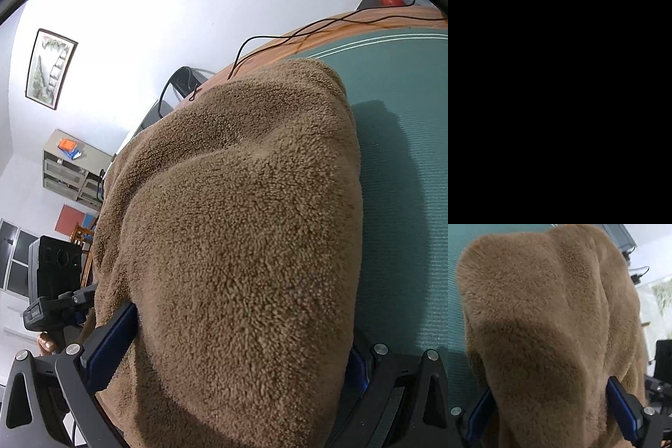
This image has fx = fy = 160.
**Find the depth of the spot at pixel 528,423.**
approximately 6.1 centimeters

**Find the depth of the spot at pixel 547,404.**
approximately 6.4 centimeters

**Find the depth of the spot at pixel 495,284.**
approximately 6.4 centimeters

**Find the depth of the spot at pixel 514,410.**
approximately 6.3 centimeters

